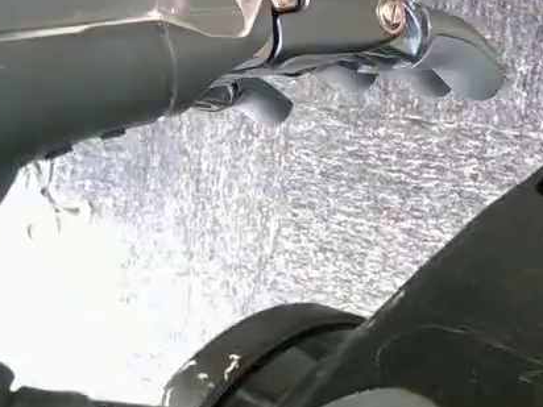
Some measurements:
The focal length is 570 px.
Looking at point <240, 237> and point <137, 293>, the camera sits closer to point <240, 237>.
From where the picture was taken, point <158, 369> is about 42.3 inches away.
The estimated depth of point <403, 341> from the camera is 4.8 inches.
